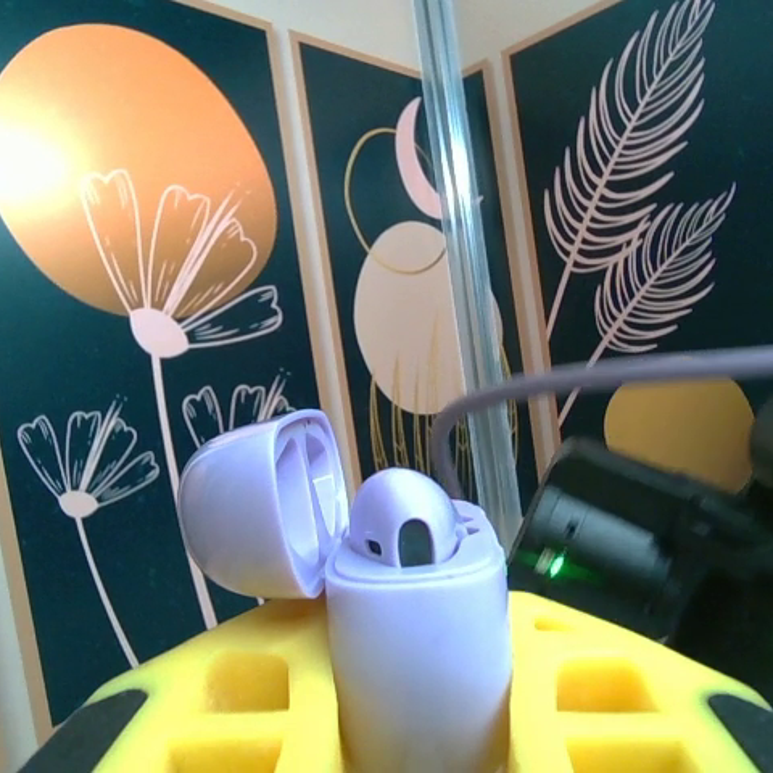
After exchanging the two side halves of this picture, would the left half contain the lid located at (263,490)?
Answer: no
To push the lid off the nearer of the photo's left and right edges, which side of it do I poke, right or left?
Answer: right
